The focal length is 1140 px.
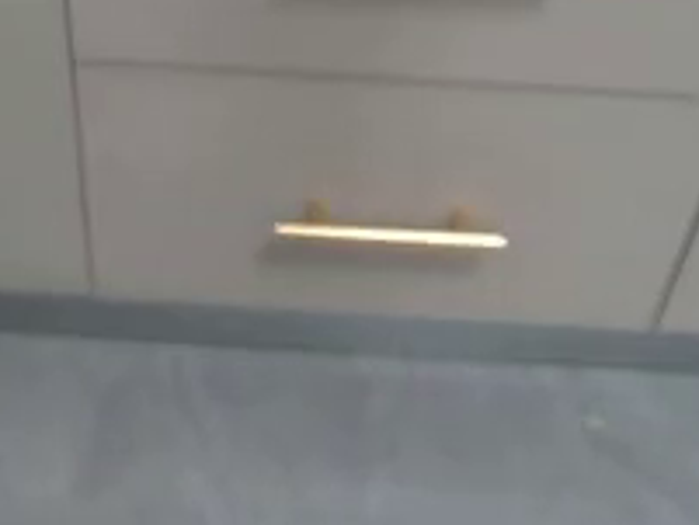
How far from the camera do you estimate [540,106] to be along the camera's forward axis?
2.367ft

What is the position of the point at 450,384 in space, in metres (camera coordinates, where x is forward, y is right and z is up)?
(0.848, 0.071, -0.085)

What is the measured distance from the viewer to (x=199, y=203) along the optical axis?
781 mm

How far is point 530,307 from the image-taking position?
885 mm

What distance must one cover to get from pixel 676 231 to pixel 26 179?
448 mm

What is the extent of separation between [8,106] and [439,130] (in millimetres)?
276

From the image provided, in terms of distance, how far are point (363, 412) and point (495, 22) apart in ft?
0.98

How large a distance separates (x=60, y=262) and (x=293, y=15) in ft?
0.95

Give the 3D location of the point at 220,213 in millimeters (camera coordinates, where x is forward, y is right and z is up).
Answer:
(791, -89, 35)

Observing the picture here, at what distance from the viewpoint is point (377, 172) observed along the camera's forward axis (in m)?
0.76

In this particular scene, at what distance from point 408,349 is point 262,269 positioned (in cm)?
12.6

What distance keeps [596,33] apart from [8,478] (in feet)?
1.56

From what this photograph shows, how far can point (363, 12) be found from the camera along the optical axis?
0.66 meters

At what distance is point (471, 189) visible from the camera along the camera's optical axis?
2.549 feet

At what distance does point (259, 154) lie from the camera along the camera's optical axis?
0.75m

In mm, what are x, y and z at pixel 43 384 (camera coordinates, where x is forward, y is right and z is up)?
(817, -219, -86)

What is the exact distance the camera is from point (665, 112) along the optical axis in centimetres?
73.0

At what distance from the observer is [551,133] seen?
2.428ft
